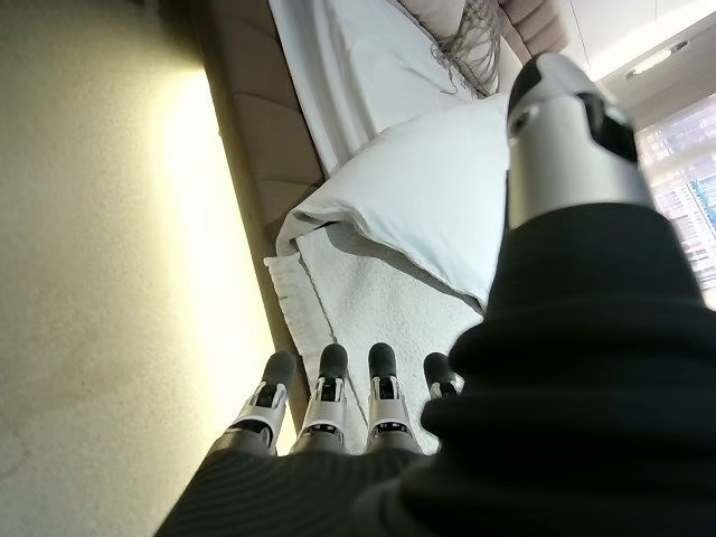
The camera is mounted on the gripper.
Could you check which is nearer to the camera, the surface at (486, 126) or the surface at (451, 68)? the surface at (486, 126)
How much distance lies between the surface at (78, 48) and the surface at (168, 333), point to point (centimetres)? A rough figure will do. 60 cm
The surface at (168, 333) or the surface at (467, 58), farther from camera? the surface at (467, 58)
